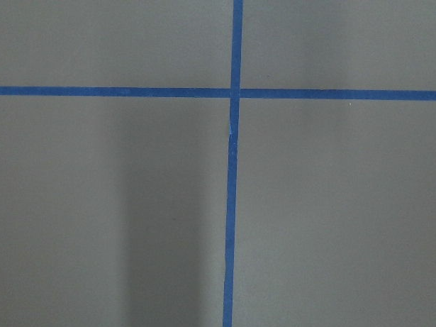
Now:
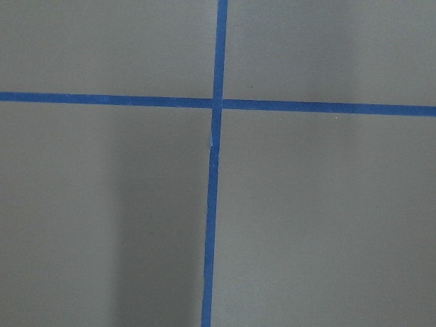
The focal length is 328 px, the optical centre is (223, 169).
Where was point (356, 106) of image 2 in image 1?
[369, 93]
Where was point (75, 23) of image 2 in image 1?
[94, 17]
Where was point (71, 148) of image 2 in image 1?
[94, 139]
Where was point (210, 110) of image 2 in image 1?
[228, 99]
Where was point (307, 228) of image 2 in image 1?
[323, 211]
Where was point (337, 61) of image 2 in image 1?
[350, 49]
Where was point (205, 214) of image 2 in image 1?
[226, 200]
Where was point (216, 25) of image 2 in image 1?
[232, 17]
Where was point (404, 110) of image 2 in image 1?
[416, 95]
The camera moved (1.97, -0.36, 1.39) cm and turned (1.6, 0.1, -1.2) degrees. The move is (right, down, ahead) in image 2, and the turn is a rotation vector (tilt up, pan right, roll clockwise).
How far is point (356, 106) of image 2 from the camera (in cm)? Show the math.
Same point in image 1: (369, 93)
Lens distortion: small
Without the rotation = (369, 93) rotated by (-1.6, -0.1, 1.2) degrees = (369, 106)
Parallax in x = 369 − 356 = 13 px
Pixels from centre = 369 − 223 = 146 px
Depth = (focal length × move right − pixels from centre × move ahead) / parallax = (328 × 1.97 − 146 × 1.39) / 13 = (646.16 − 202.94) / 13 = 443.22 / 13 = 34.1 cm
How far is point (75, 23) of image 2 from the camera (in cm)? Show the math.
Same point in image 1: (94, 17)
Lens distortion: small
Without the rotation = (94, 17) rotated by (-1.6, -0.1, 1.2) degrees = (98, 25)
Parallax in x = 98 − 75 = 23 px
Pixels from centre = 98 − 223 = -125 px
Depth = (focal length × move right − pixels from centre × move ahead) / parallax = (328 × 1.97 − (-125) × 1.39) / 23 = (646.16 − (-173.75)) / 23 = 819.91 / 23 = 35.6 cm
